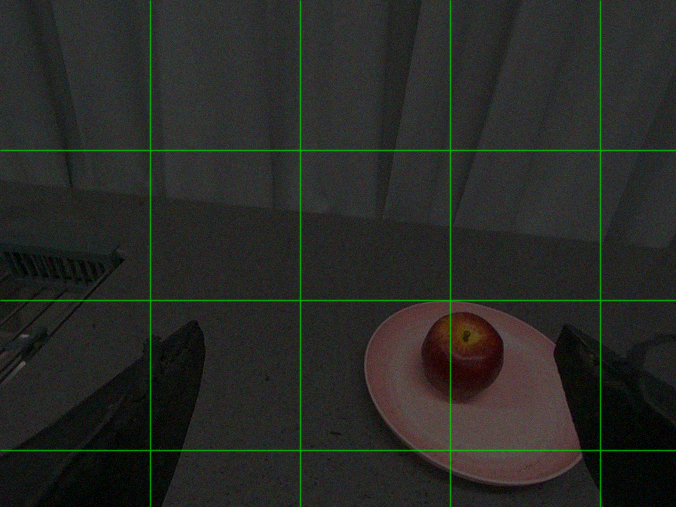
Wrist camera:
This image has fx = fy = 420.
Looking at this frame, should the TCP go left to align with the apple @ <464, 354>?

no

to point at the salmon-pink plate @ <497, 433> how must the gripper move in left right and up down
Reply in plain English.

That's 142 millimeters to the right and 276 millimeters down.

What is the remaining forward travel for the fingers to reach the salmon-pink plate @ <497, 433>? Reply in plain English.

About 183 millimeters.

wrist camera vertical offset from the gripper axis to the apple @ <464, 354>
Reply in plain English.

207 millimeters down.

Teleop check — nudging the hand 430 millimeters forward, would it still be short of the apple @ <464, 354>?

no

